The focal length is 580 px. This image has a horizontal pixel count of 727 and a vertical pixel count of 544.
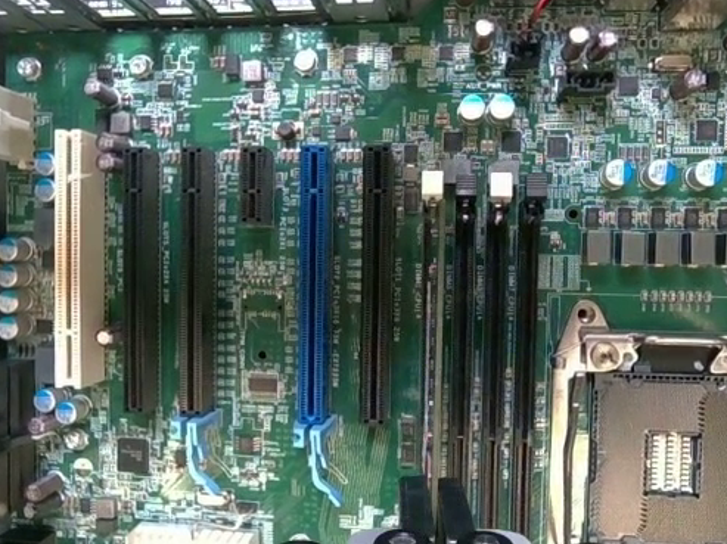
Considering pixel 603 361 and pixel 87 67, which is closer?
pixel 603 361

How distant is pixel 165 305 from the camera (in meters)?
0.205

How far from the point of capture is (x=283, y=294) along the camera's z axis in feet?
0.657

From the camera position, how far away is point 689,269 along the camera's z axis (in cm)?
18.0

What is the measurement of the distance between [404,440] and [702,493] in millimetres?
97

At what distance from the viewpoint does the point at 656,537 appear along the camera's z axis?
0.596ft

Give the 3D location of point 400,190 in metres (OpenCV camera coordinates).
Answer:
(0.012, -0.027, 0.193)

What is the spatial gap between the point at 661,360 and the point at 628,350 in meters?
0.011

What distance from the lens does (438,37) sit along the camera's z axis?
0.191m

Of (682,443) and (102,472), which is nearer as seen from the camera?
(682,443)

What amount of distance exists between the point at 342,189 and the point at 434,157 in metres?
0.032

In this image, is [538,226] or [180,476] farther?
[180,476]

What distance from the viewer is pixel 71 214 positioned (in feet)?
0.635

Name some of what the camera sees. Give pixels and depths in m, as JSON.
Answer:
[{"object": "empty processor socket", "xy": [674, 462], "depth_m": 0.182}, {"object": "ram", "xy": [434, 358], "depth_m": 0.190}]

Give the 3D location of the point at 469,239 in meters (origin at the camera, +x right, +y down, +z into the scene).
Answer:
(0.034, -0.010, 0.186)

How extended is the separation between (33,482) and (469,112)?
0.200 meters

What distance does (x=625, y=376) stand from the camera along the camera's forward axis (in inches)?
7.16

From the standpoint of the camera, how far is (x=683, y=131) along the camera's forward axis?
0.590 feet
